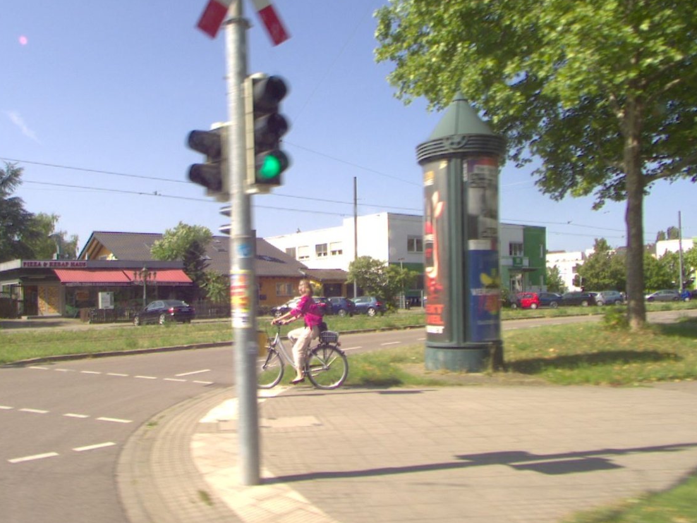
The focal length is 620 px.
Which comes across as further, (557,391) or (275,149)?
(557,391)

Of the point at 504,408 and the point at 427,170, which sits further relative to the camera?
the point at 427,170

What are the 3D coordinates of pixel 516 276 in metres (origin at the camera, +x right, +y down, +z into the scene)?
(20.28, 1.90, 79.31)

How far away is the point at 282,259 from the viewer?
204 feet

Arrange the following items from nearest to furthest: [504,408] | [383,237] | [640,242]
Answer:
1. [504,408]
2. [640,242]
3. [383,237]

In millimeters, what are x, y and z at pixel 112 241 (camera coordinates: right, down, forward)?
(-20888, -1695, 52937)

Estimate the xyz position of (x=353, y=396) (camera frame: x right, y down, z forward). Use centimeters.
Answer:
(7, 207, 988)

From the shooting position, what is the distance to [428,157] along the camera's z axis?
41.3 ft

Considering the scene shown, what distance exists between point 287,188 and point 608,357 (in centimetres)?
1173

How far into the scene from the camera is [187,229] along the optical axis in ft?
159

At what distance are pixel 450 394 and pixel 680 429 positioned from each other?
342cm

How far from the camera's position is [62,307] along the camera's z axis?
41559 mm

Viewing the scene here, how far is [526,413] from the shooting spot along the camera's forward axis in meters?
8.48

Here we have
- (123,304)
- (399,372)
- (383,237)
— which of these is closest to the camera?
(399,372)

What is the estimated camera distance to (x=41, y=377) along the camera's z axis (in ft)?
37.1

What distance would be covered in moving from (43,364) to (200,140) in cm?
1042

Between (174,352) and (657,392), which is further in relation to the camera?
(174,352)

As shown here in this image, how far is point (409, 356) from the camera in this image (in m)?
14.8

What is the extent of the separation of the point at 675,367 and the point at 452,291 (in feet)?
14.2

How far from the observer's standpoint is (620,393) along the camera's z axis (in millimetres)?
10738

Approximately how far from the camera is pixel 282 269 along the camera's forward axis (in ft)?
192

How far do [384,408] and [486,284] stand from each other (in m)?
4.29

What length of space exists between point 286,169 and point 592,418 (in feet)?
18.0
